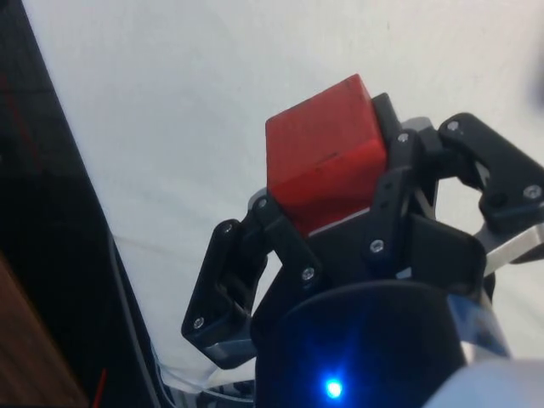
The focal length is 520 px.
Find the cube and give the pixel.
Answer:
(325, 154)

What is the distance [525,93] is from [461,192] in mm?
136

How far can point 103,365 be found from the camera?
3.965ft

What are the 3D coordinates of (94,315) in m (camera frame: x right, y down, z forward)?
(-0.468, 0.268, 1.361)

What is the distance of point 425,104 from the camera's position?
20.75 inches

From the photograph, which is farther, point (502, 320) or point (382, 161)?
point (502, 320)

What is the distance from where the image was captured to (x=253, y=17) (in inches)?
18.57

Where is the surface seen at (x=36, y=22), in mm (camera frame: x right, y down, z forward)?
(-221, -178, 486)

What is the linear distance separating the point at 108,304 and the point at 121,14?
3.423ft

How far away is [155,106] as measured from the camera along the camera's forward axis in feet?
1.79

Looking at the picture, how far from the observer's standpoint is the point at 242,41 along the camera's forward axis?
1.601 feet

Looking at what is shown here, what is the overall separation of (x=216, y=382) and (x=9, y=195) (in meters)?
1.08

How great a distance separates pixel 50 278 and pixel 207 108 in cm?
118.3

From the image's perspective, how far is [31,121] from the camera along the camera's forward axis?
1.48 m

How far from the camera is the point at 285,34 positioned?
481 millimetres

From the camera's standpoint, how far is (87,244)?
1.59m

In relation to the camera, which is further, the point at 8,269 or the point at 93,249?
the point at 93,249
